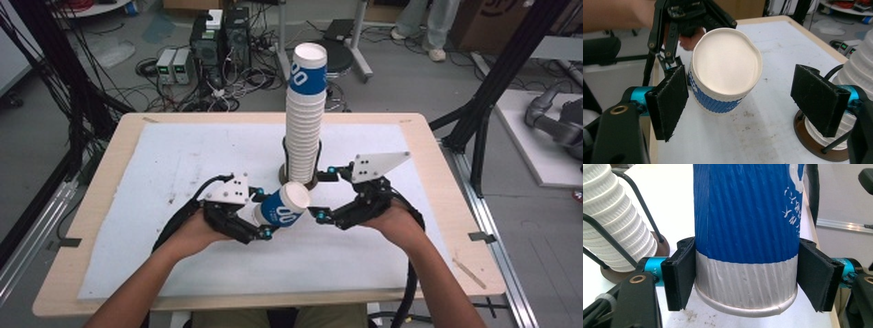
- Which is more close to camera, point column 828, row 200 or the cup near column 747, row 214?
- the cup near column 747, row 214
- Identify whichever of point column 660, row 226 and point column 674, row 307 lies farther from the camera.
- point column 660, row 226
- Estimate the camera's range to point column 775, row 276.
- about 3.1 inches
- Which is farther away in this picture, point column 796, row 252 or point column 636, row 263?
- point column 636, row 263
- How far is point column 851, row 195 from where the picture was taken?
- about 45.3 inches
